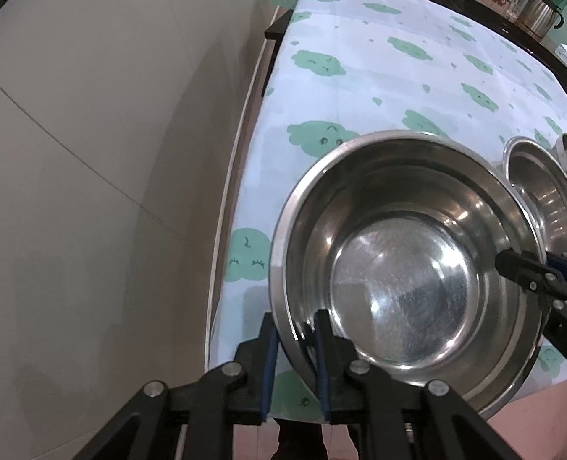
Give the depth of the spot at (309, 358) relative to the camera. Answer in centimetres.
The spot at (309, 358) sits about 10.4 cm away.
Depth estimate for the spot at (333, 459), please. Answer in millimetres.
Depth: 740 mm.
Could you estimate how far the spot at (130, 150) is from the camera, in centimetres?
The spot at (130, 150) sits about 38.1 cm away.
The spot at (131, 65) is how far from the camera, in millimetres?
I'd say 317 mm.
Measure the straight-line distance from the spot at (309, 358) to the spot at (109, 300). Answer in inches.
Around 15.4 in, point to point.
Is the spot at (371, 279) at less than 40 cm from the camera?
Yep
